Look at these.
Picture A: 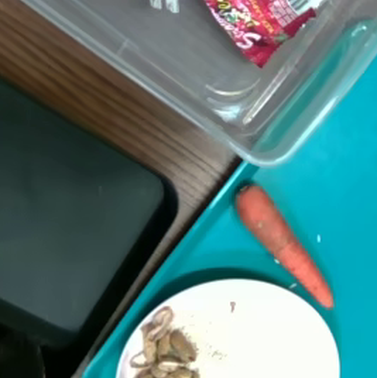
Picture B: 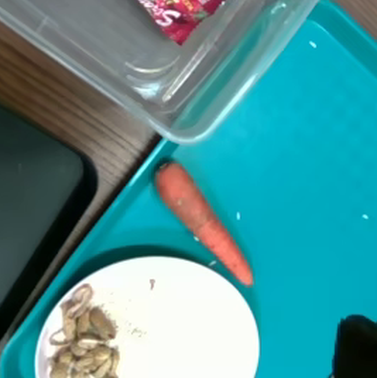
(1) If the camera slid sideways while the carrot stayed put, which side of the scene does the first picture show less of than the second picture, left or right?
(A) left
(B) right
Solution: B
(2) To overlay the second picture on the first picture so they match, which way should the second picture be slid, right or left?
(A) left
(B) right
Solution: B
